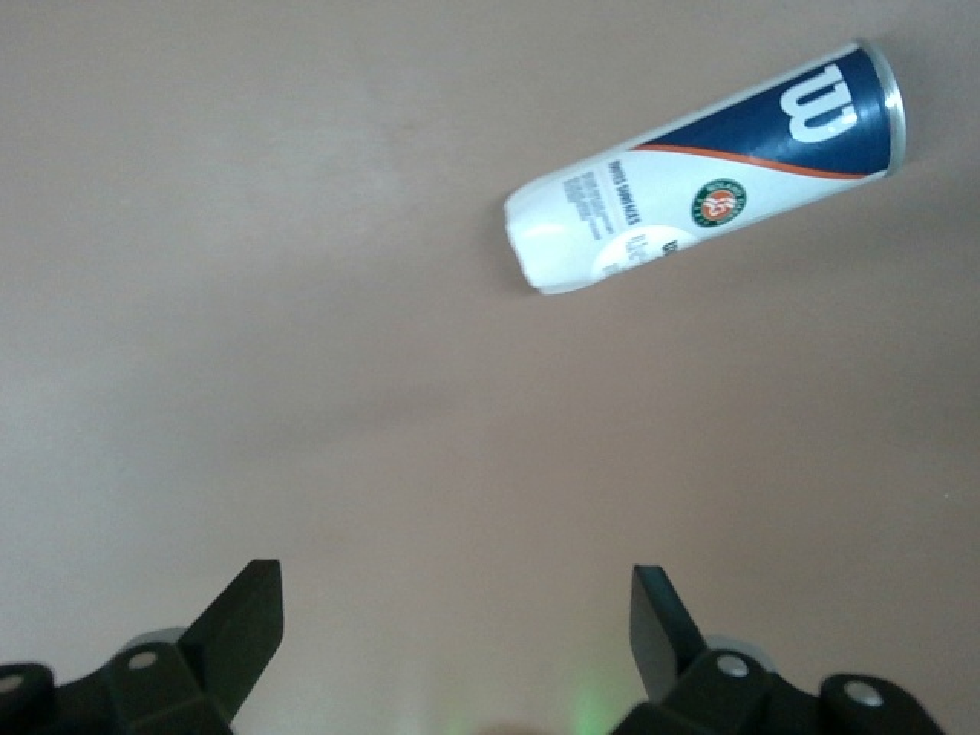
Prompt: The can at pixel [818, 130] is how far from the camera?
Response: Its depth is about 0.299 metres.

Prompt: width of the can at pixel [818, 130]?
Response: Roughly 0.066 metres.

